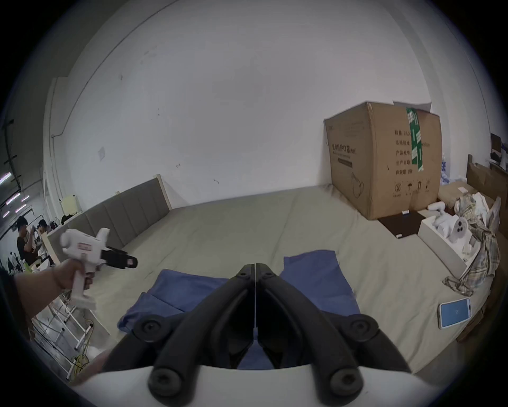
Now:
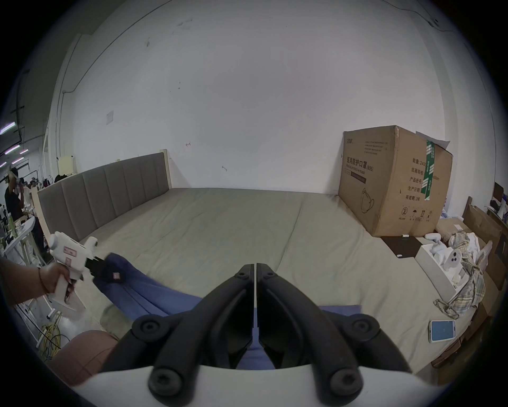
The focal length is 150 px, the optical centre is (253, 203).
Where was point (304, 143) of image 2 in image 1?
[287, 140]
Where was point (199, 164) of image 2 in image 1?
[193, 181]
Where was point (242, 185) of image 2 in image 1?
[236, 193]
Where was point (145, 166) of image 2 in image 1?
[142, 193]
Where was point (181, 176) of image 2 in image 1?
[178, 197]
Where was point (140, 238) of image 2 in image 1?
[147, 261]
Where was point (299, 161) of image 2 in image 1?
[285, 159]
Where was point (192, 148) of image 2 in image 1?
[183, 168]
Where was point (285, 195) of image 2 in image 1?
[278, 195]
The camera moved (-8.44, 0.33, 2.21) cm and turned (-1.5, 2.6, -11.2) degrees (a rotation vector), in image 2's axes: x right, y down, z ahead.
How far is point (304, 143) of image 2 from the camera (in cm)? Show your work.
Same point in image 1: (287, 140)
Lens distortion: too large to triangulate
Estimated depth ~ 100.8 cm
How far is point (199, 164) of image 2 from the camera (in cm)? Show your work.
Same point in image 1: (193, 181)
Lens distortion: small
Without the rotation = (193, 181) rotated by (1.5, -2.6, 11.2) degrees = (191, 164)
Disparity in x = 191 - 199 = -8 px, too small to triangulate
Estimated depth ~ 120.9 cm
